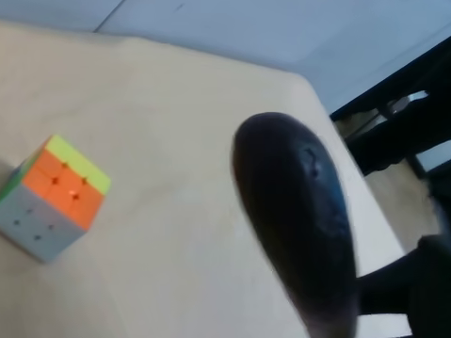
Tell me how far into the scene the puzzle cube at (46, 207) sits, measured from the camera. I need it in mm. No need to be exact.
about 374 millimetres

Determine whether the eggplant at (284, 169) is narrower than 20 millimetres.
no

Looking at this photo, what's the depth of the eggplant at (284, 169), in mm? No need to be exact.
about 225 millimetres

